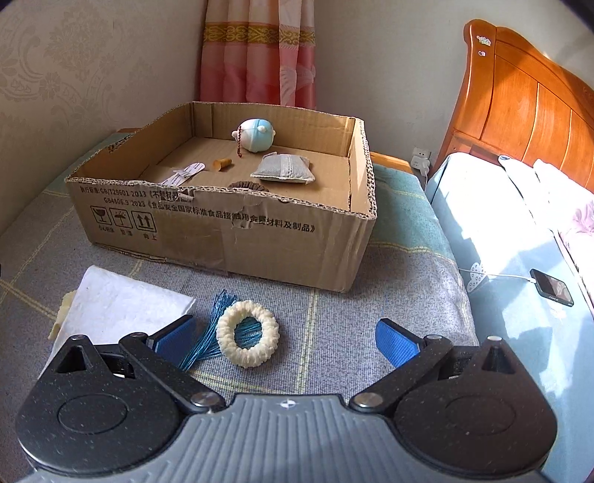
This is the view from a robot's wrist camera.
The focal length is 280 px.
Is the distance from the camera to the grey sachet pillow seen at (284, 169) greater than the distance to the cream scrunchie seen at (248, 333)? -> Yes.
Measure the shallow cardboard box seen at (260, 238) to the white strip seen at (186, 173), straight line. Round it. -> Approximately 16 centimeters.
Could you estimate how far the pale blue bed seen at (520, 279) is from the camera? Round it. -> Approximately 43 centimeters.
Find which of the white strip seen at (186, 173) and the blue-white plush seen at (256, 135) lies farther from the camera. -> The blue-white plush.
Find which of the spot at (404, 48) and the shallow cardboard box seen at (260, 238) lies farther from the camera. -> The spot at (404, 48).
